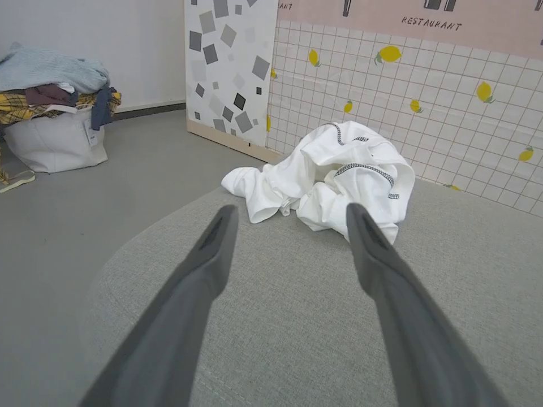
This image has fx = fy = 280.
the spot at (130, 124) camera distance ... 164.2 centimetres
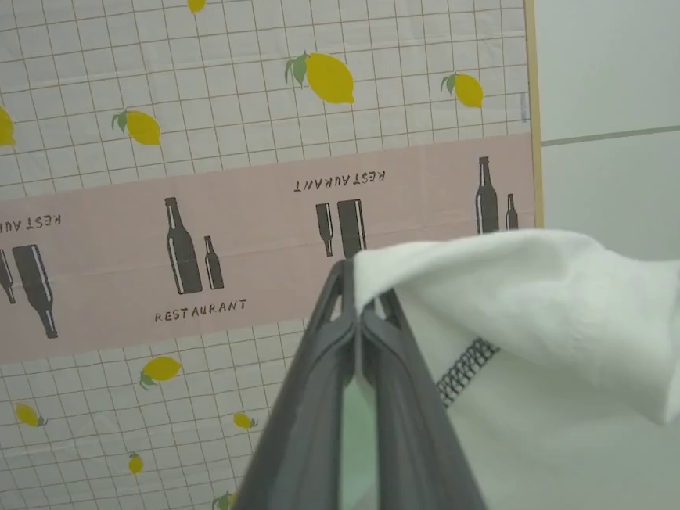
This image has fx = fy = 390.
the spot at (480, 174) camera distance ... 72.9 centimetres
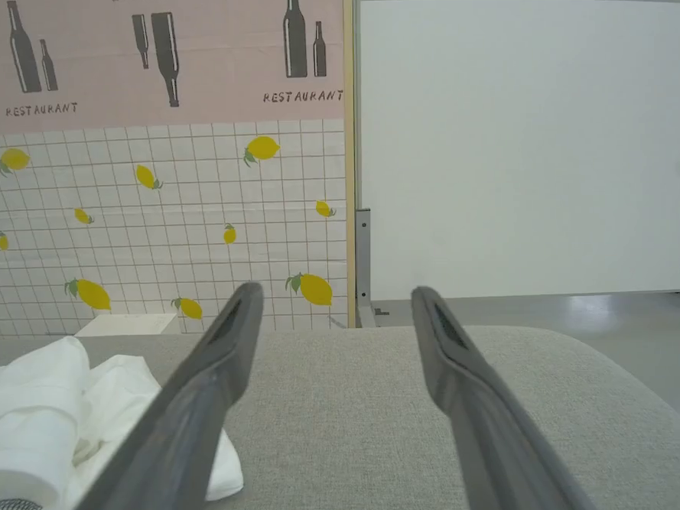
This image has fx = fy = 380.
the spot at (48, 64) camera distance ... 76.4 centimetres
